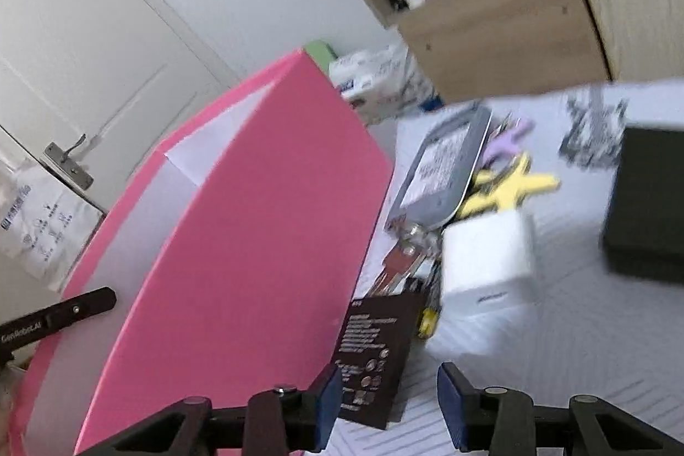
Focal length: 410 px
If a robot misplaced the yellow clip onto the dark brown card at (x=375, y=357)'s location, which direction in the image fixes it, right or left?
right

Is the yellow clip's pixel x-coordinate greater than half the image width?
yes

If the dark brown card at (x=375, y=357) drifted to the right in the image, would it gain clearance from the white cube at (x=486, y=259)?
no

